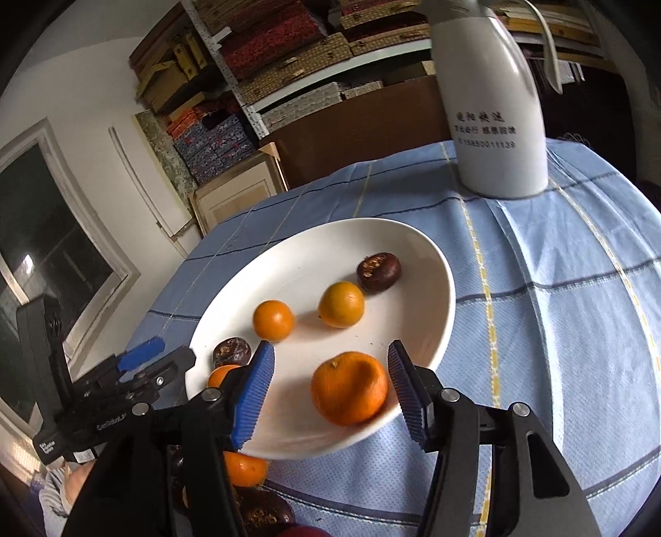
From this vantage point, how far off is the surface at column 291, row 469, in m? A rough figure will do. Answer: Close to 0.14 m.
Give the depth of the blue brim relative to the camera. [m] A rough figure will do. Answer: This photo doesn't show any blue brim.
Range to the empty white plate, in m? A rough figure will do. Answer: I can't answer that: there isn't an empty white plate in the photo.
If I'm looking through this camera, how far away is the surface at column 276, row 171, in m? A rough figure will do. Answer: About 1.10 m.
